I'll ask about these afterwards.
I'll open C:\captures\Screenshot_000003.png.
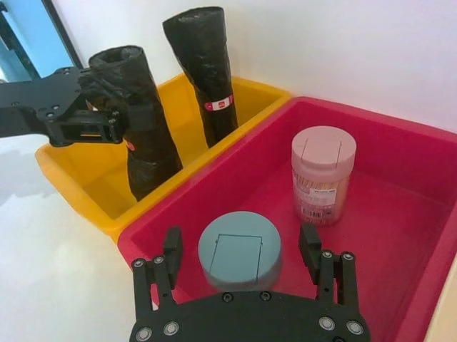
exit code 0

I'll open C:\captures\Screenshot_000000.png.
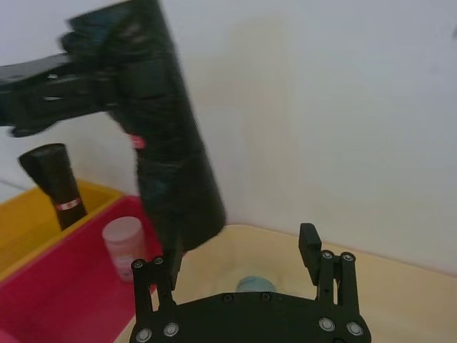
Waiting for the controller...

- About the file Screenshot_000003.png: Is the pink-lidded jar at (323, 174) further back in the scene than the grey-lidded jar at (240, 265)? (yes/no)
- yes
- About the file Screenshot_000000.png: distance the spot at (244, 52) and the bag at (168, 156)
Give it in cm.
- ~17.0cm
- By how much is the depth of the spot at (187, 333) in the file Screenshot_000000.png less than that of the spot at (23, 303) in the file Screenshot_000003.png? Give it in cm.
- 15.9cm
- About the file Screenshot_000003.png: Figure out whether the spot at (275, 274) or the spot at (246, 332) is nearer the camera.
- the spot at (246, 332)
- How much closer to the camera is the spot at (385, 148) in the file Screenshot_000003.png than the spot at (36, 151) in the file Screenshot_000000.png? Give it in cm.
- 14.4cm
